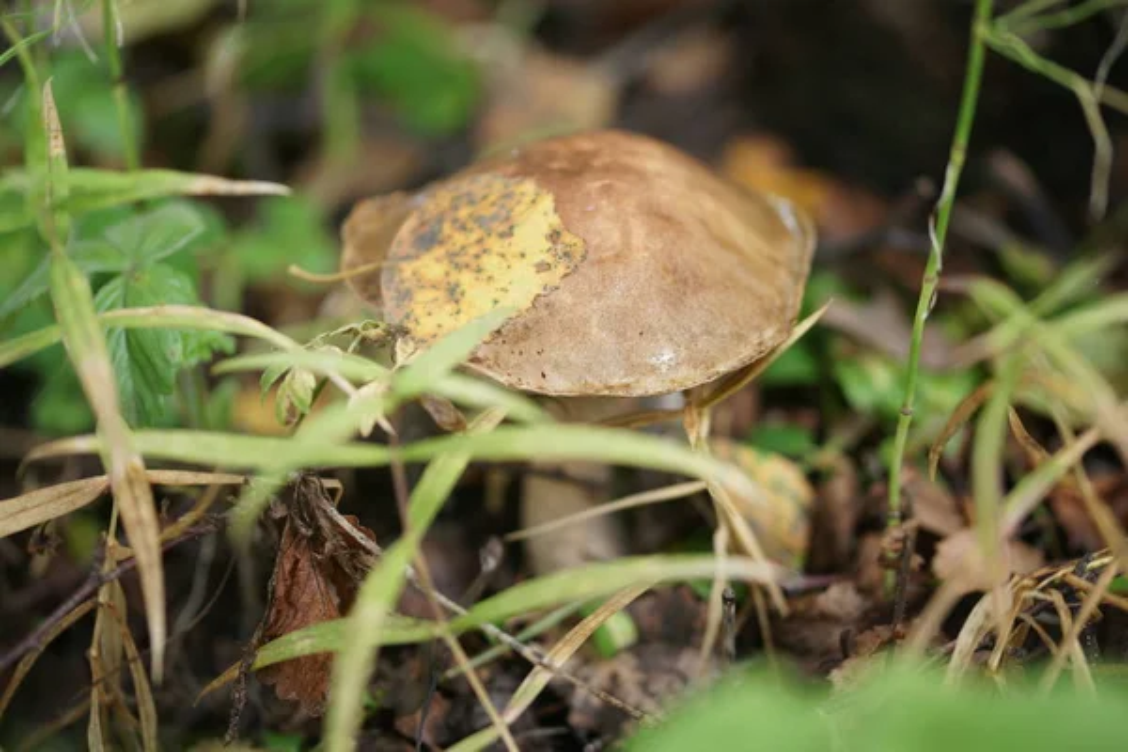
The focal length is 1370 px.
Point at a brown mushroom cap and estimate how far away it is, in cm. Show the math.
Position in the image: (591, 266)
Edges: (346, 250), (805, 281)
Span in pixels = √((805 − 346)² + (281 − 250)²) = 460 px
Actual span ≈ 8.8 cm
Distance from the camera = focal length × actual span ÷ span in pixels = 1370 × 8.8 ÷ 460 = 26.2 cm
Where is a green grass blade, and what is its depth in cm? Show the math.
Position in the image: (435, 446)
Edges: (40, 446), (756, 491)
Span in pixels = √((756 − 40)² + (491 − 446)²) = 717 px
Actual span ≈ 10.8 cm
Distance from the camera = focal length × actual span ÷ span in pixels = 1370 × 10.8 ÷ 717 = 20.6 cm
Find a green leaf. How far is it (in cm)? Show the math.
Position in the image: (153, 346)
Edges: (153, 423), (155, 264)
Span in pixels = √((155 − 153)² + (423 − 264)²) = 159 px
Actual span ≈ 3.0 cm
Distance from the camera = focal length × actual span ÷ span in pixels = 1370 × 3.0 ÷ 159 = 25.8 cm
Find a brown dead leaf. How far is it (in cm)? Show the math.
Position in the image: (311, 591)
Edges: (299, 707), (320, 480)
Span in pixels = √((320 − 299)² + (707 − 480)²) = 228 px
Actual span ≈ 4.1 cm
Distance from the camera = focal length × actual span ÷ span in pixels = 1370 × 4.1 ÷ 228 = 24.6 cm
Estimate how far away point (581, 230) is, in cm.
26.0
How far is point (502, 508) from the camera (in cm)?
32.4
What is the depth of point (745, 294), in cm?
26.6
